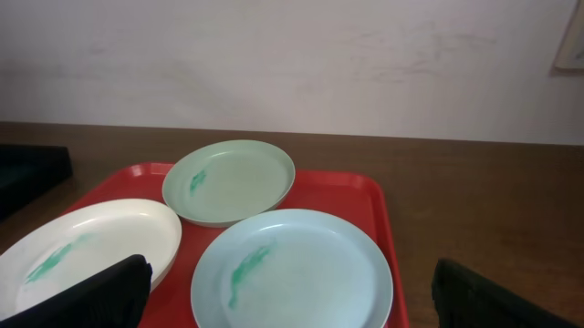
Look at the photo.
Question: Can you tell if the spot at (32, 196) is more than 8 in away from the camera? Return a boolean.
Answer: true

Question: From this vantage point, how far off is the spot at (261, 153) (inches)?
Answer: approx. 19.1 in

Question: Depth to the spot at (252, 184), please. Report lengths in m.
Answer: approx. 0.440 m

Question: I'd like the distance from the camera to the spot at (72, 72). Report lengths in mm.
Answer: approx. 670 mm

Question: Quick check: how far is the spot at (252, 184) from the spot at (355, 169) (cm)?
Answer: approx. 17.5 cm

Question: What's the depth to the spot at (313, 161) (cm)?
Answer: approx. 52.4 cm

